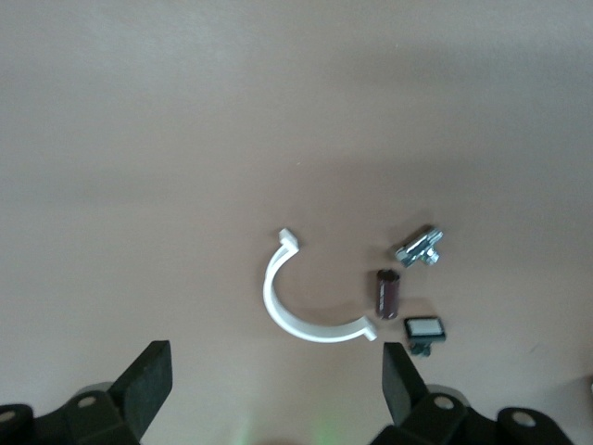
**Which half of the photo, right or left, would you crop off to keep the brown cylinder @ (388, 293)?**
left

**Taking horizontal pixel position as a number rising toward the right, does the white clip score higher than the brown cylinder @ (388, 293)?**
no

**Is it untrue that the metal fitting is not right of the white clip?**
yes

**Reading the photo left to right like a line of English text, do you come to the metal fitting after or before the photo's centre?**
after

